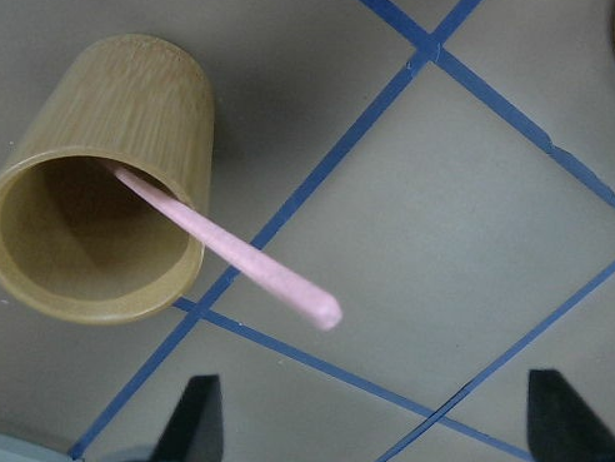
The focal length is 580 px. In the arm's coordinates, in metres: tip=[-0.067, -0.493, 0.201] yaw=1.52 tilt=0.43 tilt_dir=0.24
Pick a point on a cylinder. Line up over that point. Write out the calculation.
Cylinder: pixel (69, 241)
Where the gripper would land: (302, 114)
Error right in the picture ≈ -0.115 m
Error up in the picture ≈ -0.020 m
Picture right, in the arm's axes = (cos(yaw), sin(yaw)) = (cos(1.52), sin(1.52)) = (0.051, 0.999)
Picture up, in the arm's axes = (-sin(yaw), cos(yaw)) = (-0.999, 0.051)
Move = error right × picture right + error up × picture up = -0.115 × (0.051, 0.999) + (-0.020) × (-0.999, 0.051) = (0.014, -0.116) m
Target = tip + move = (-0.067, -0.493) + (0.014, -0.116) = (-0.053, -0.609) m
Length of the move = √(0.014² + (-0.116)²) = 0.117 m
Lined up before moving (within 0.02 m)? 0.117 ≥ 0.02, so no
